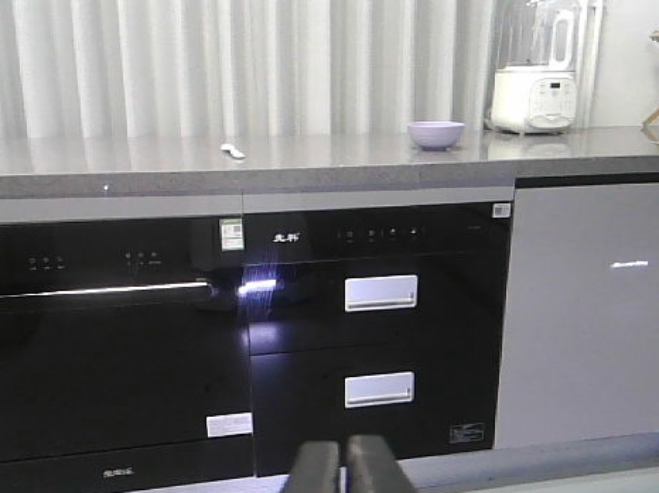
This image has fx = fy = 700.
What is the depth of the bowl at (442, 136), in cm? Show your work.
Real size ≈ 11.8 cm
Edge pixels: (409, 136), (461, 136)
Size in pixels = 461 - 409 = 52 px
Depth = focal length · real size / size in pixels = 700 · 11.8 / 52 = 158.8 cm
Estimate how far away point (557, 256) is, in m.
1.57
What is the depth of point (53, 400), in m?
1.42
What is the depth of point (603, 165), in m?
1.51
